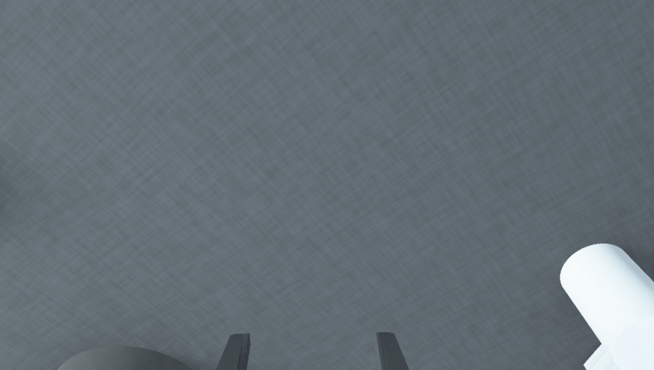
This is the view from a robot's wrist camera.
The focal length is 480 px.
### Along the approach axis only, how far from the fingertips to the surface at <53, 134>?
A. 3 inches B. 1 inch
A

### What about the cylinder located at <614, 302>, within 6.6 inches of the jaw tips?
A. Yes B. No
A

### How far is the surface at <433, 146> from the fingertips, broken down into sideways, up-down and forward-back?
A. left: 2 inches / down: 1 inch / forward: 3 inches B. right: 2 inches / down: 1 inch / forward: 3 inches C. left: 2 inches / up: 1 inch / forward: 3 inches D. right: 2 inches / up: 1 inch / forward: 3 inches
D

